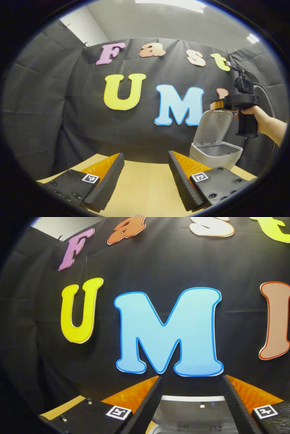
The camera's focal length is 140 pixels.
Between the spot at pixel (228, 390) and the spot at pixel (279, 350), which is nearer the lens? Answer in a sentence.
In this photo, of the spot at pixel (279, 350) and the spot at pixel (228, 390), the one closer to the camera is the spot at pixel (228, 390).

How much greater is the camera distance to the spot at pixel (90, 307) than to the spot at pixel (157, 327)? Answer in a sentence.
Taking the spot at pixel (157, 327) as the reference, the spot at pixel (90, 307) is farther away by 12.4 cm.

Which is at a greater distance from the camera, the spot at pixel (132, 239) or the spot at pixel (177, 274)? Answer in a sentence.
For the spot at pixel (132, 239) versus the spot at pixel (177, 274), the deeper object is the spot at pixel (132, 239).

